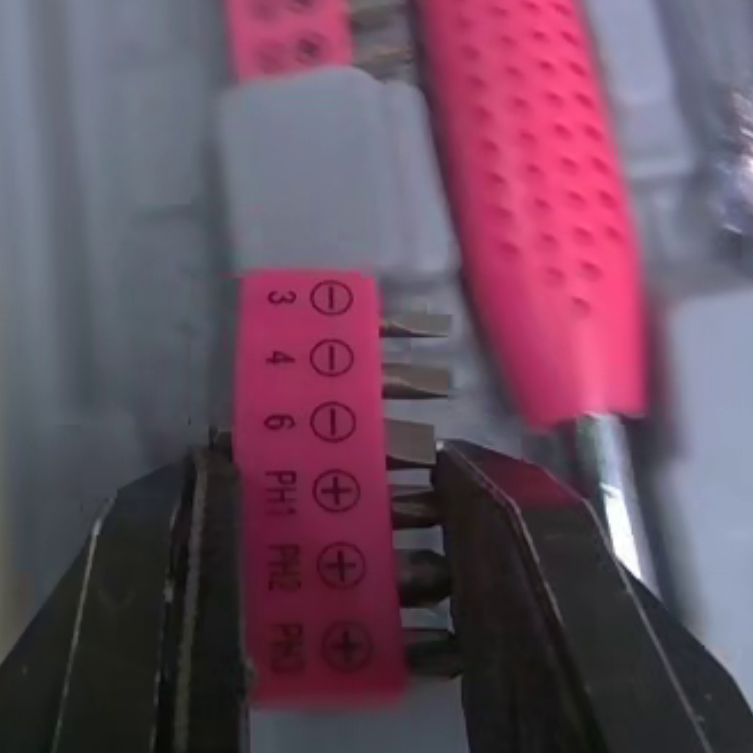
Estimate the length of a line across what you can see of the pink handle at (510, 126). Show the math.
Actual size ≈ 2.0 cm
Edges: (443, 140), (605, 108)
Size in the image = √((605 - 443)² + (140 - 108)²) = 165 px
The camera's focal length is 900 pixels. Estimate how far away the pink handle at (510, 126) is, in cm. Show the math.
Depth = focal length × actual size / size in the image = 900 × 2.0 / 165 = 10.9 cm
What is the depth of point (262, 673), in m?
0.088
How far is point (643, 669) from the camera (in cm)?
6.2
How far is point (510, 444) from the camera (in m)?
0.110
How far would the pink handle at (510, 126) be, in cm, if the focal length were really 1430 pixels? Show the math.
Depth = focal length × actual size / size in the image = 1430 × 2.0 / 165 = 17.3 cm
